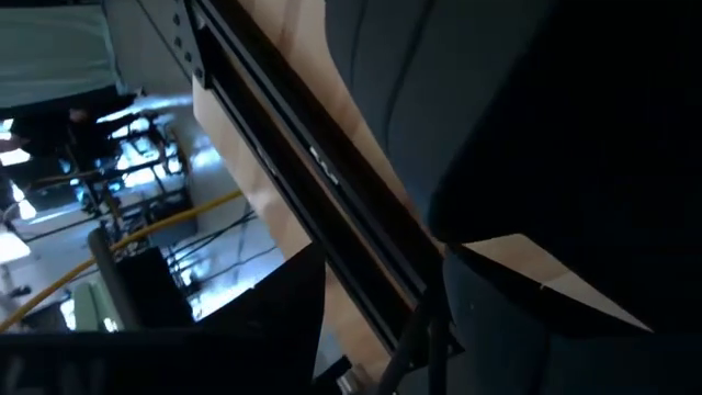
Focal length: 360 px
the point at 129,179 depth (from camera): 3.569 m
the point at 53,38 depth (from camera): 3.095 m
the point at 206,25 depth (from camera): 0.254 m
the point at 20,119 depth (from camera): 3.078 m
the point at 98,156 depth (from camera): 3.398 m
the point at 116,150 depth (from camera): 3.492 m
